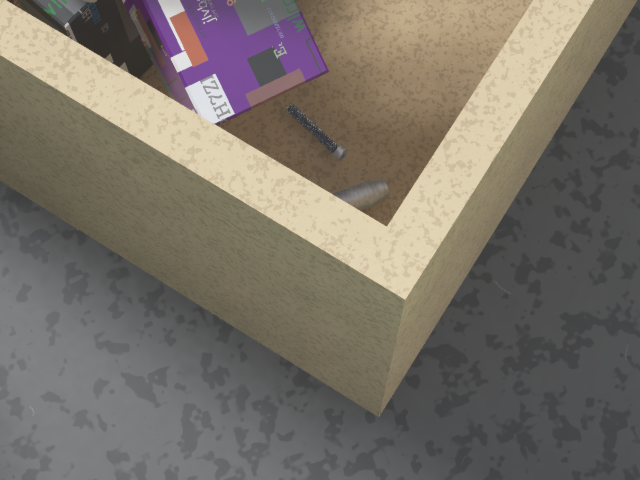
Q1. Tell me the distance from the viewpoint to the bolt near 318,133.
A1. Approximately 0.464 m.

Q2. Is it the case that the surface at 387,50 lies farther from the camera than the surface at 233,158?
A2. Yes.

Q3. what is distance between the surface at 387,50 and the bolt near 318,133
A3. Approximately 0.044 m.

Q4. I want to know how far the surface at 34,56 is from the camera.
A4. Approximately 0.296 m.

Q5. How far is the surface at 68,318 from me, looking through this camera?
A5. Approximately 0.452 m.

Q6. distance camera the surface at 57,184
A6. Approximately 0.404 m.

Q7. Which is farther out, the surface at 149,36 or the surface at 410,71?
A7. The surface at 410,71.

Q8. Estimate the real-world distance between the surface at 34,56 and the surface at 68,318.
A8. Approximately 0.173 m.

